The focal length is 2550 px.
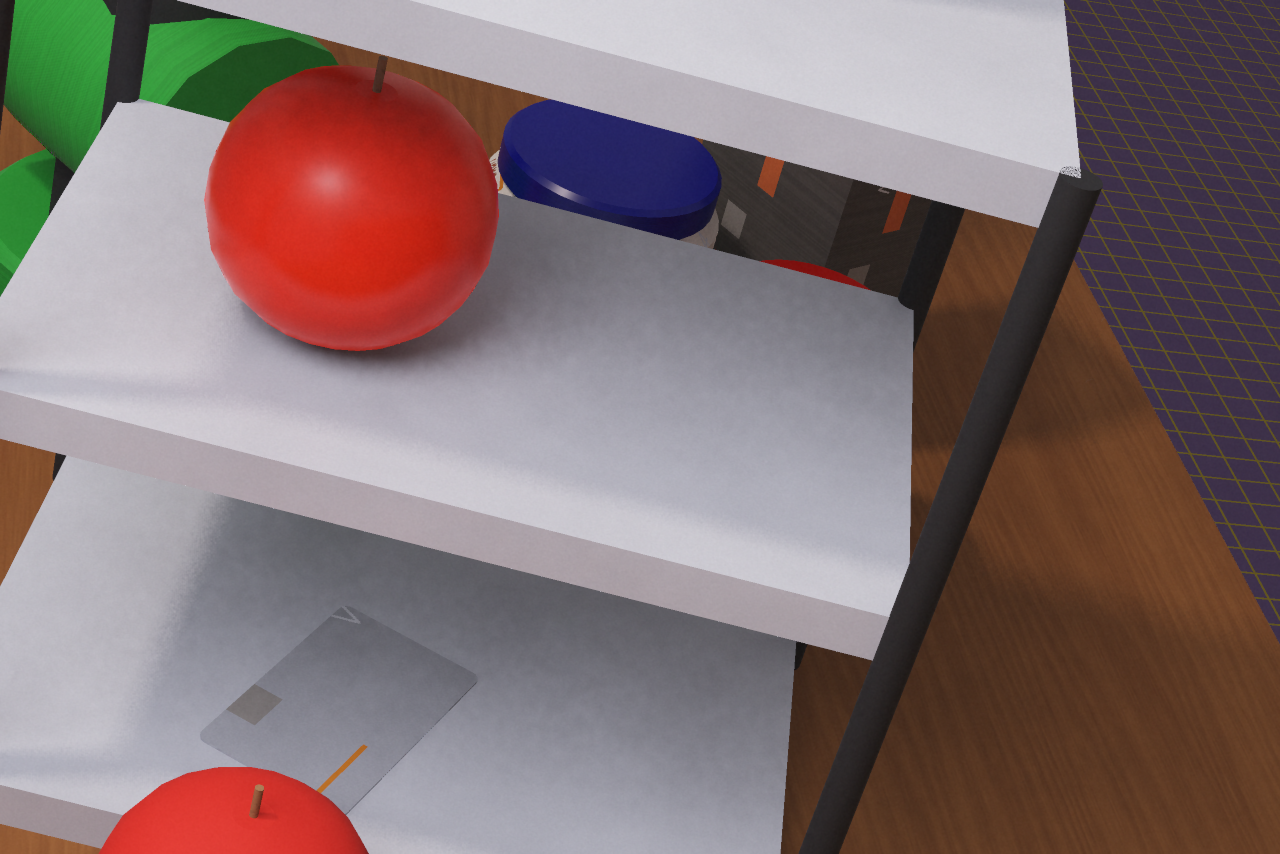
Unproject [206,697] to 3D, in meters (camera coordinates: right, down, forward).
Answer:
(-0.137, 0.085, 0.806)

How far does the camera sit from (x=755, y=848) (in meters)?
0.81

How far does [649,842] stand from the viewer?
0.80 m

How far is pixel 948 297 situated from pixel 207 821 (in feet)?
1.85

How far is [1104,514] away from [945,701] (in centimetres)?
16.1

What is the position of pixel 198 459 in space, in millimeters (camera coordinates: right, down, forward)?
(-118, 9, 682)

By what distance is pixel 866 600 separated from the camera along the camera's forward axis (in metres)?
0.69

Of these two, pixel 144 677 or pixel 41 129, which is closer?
pixel 144 677

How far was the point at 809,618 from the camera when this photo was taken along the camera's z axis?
691 mm

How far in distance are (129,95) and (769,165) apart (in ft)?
0.88

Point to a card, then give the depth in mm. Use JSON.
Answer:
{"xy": [341, 707], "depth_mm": 816}

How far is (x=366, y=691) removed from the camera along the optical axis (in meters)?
0.82

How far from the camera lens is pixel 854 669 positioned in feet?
3.02

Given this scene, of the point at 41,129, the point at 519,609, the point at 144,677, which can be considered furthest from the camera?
the point at 41,129

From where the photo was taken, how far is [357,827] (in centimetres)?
77.5

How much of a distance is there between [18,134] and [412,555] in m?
0.32

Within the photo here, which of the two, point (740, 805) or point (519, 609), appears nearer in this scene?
point (740, 805)

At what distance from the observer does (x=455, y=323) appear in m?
0.75
